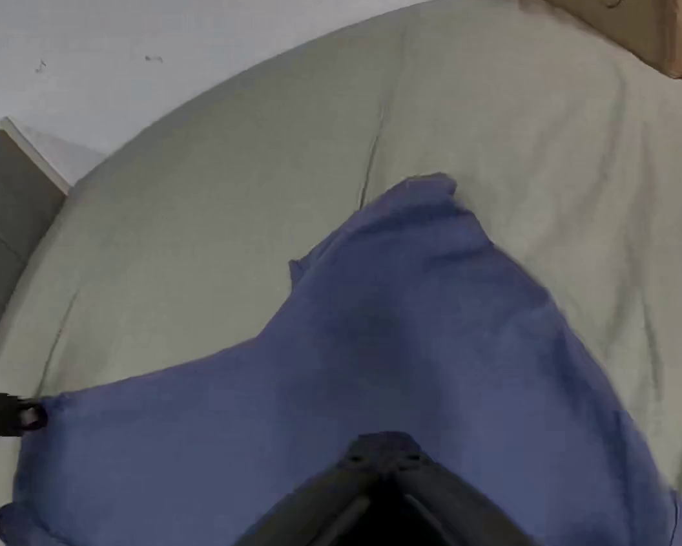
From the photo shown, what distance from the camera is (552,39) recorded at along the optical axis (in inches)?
16.13

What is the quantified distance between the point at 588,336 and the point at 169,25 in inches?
41.74

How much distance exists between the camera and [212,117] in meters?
0.697

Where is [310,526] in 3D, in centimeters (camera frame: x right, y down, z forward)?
(-0.7, 5.1, 6.2)

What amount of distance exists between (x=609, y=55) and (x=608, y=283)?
38.2cm

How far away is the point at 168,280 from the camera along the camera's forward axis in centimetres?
39.7

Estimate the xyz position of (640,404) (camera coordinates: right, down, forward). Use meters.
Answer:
(0.166, 0.073, 0.149)

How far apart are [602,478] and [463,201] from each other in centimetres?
22.7

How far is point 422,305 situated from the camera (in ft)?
0.782

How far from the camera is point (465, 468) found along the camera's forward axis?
0.561 feet

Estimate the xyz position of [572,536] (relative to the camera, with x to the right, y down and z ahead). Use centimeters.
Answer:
(11.4, 13.4, 12.7)

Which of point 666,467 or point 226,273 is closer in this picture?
point 666,467

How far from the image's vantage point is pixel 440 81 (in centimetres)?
42.6

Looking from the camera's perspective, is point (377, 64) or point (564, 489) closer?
point (564, 489)

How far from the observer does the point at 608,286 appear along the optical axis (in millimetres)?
196

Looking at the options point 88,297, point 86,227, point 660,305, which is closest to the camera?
point 660,305

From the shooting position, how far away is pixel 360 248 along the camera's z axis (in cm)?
27.7

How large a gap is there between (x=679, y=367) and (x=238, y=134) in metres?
0.623

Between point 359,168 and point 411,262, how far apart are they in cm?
15.3

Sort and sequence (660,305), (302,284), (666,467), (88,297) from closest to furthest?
(666,467), (660,305), (302,284), (88,297)

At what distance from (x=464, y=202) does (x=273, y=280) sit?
176mm

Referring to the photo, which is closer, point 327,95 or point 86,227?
point 327,95

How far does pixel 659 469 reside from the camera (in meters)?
0.125
